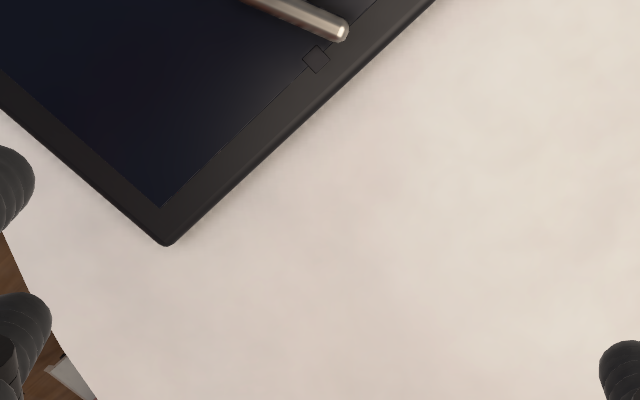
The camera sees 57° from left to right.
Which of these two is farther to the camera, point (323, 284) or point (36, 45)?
point (323, 284)

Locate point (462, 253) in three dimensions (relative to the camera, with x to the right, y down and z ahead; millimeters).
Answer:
(82, 31, 336)

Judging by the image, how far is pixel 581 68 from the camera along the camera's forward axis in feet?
0.966

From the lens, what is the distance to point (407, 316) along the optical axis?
353mm

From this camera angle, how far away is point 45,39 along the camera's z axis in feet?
0.914

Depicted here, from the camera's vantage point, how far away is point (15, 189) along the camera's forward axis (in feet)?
0.389

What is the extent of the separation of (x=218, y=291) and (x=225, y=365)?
5.4 centimetres

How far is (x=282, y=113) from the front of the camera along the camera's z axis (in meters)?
0.292

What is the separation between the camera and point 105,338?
362mm

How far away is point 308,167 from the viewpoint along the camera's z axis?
317 millimetres

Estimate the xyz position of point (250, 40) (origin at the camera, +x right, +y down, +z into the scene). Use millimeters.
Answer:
(-33, -76, 277)

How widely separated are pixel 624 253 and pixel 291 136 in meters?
0.201

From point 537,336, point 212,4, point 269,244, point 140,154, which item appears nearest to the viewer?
point 212,4

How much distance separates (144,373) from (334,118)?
0.205 meters

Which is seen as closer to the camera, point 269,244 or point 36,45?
point 36,45

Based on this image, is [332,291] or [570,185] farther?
[332,291]

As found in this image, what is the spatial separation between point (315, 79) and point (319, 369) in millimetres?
185

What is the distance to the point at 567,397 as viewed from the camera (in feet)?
1.229

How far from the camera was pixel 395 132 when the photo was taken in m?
0.309

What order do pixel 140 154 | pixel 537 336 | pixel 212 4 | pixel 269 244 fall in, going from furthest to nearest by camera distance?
pixel 537 336 → pixel 269 244 → pixel 140 154 → pixel 212 4

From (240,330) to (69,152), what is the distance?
0.143 m

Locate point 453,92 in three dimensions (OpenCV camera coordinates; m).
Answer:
(0.068, -0.055, 0.300)

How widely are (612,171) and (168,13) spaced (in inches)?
9.56
